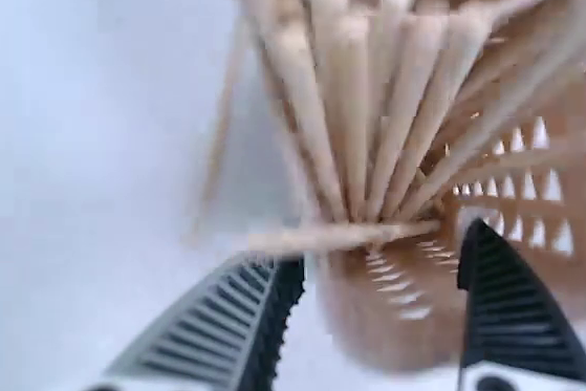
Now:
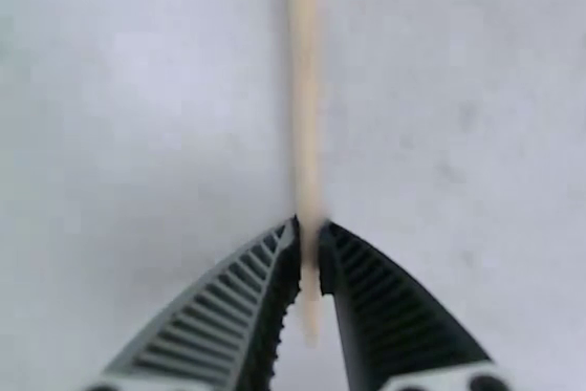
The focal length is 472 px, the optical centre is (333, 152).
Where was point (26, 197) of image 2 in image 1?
[55, 361]
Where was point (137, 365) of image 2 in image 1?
on the gripper
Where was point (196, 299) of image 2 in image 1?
on the gripper
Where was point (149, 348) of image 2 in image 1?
on the gripper
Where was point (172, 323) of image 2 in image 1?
on the gripper
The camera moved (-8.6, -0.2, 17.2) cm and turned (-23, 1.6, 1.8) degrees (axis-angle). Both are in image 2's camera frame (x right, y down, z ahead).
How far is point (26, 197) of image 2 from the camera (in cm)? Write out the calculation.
Same point in image 1: (55, 361)
Lens distortion: small
Corrected for the turn = (55, 361) rotated by (23, -1.6, -1.8) degrees = (66, 169)
Parallax in x = 66 - 26 = 40 px
Pixels from centre = 66 - 333 = -267 px
Depth = (focal length * move right - pixels from centre * move ahead) / parallax = (472 * (-8.6) - (-267) * 17.2) / 40 = (-4059.2 - (-4592.4)) / 40 = 533.2 / 40 = 13.3 cm
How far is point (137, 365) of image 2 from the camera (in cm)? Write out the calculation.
Same point in image 1: it moves with the camera, so can't triangulate
Depth by eye ~ 8.2 cm
